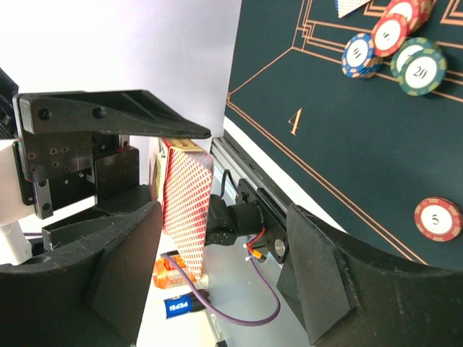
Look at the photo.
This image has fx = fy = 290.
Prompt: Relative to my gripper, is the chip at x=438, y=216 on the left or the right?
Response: Right.

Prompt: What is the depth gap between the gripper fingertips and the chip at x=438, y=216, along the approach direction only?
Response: 5.5 centimetres.

